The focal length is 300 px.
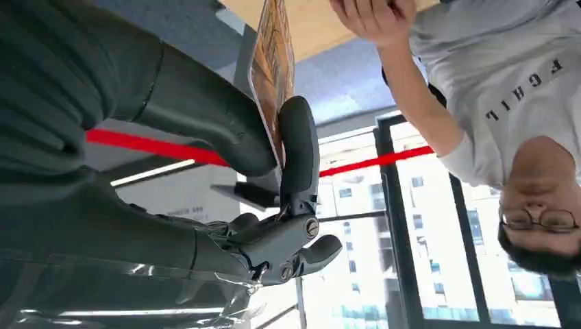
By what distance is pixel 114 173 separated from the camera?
13.790 ft
